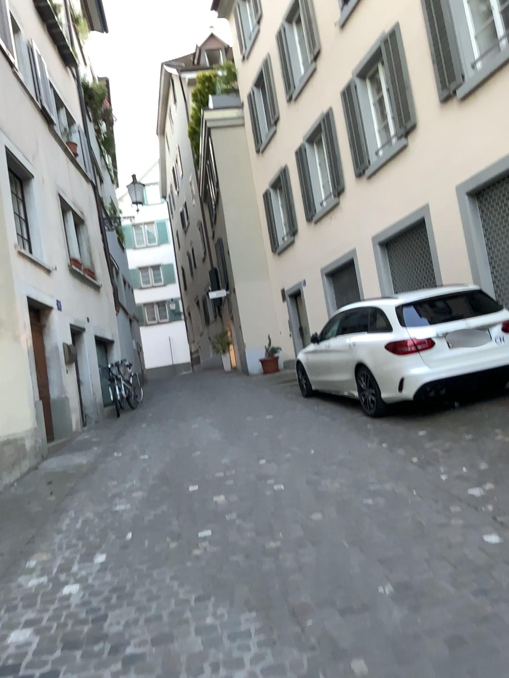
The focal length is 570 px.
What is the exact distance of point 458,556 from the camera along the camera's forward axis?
283cm

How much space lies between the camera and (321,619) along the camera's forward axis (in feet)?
7.93

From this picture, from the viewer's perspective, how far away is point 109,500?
464cm

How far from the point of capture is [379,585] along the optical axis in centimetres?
265

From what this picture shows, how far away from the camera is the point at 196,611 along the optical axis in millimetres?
2619

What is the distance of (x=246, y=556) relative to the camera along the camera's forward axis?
3180 mm

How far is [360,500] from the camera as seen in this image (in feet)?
12.6

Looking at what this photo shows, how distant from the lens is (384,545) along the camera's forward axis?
308 cm

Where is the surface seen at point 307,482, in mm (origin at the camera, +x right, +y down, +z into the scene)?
(421, 1170, 4402)

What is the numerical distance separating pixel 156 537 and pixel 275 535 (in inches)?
31.1

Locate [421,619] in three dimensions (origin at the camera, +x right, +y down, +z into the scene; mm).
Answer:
(686, 1177, 2312)

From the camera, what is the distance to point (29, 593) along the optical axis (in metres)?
3.06

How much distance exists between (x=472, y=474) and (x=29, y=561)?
119 inches

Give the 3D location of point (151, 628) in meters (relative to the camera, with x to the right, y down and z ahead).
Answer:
(-0.46, 1.32, 2.52)
